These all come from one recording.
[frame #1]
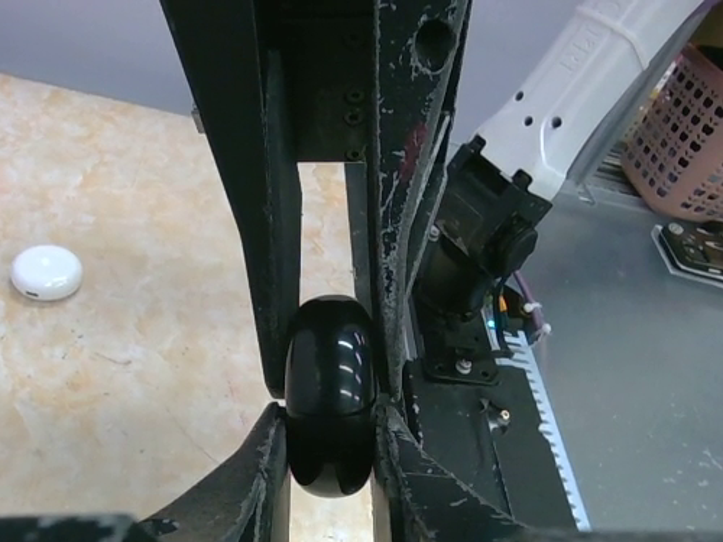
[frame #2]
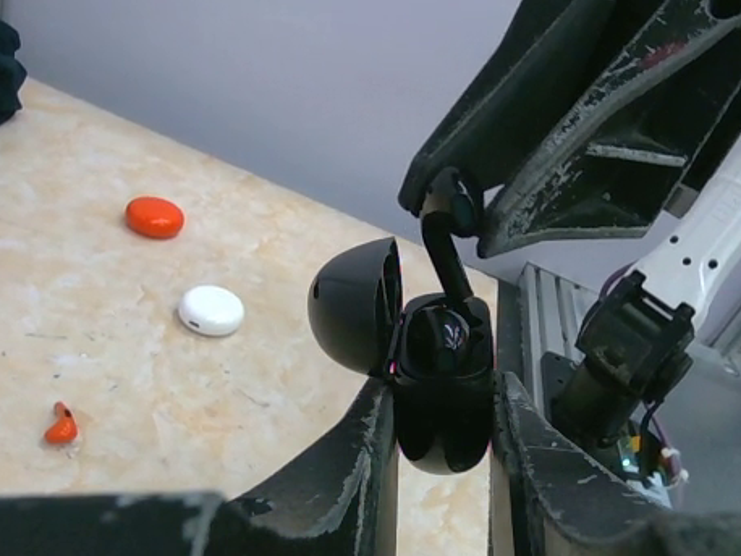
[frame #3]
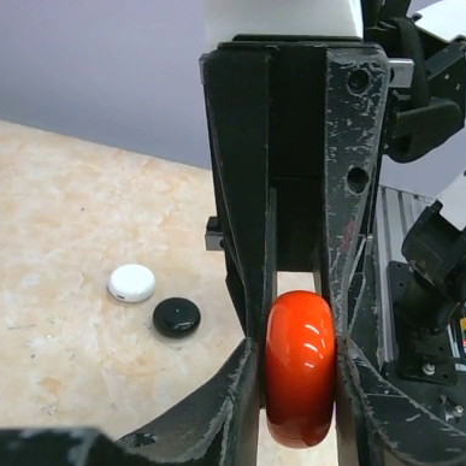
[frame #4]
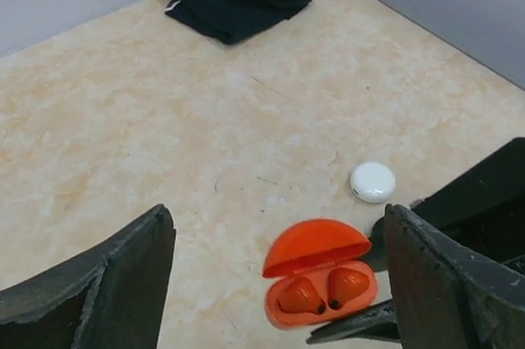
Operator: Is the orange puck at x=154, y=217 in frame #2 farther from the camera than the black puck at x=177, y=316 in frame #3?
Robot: Yes
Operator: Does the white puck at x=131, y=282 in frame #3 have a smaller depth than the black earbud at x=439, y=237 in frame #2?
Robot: No
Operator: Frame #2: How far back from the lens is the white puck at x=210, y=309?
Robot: 49 cm
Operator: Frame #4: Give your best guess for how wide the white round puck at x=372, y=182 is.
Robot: 5 cm
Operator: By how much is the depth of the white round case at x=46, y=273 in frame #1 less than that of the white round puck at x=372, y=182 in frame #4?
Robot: 8 cm
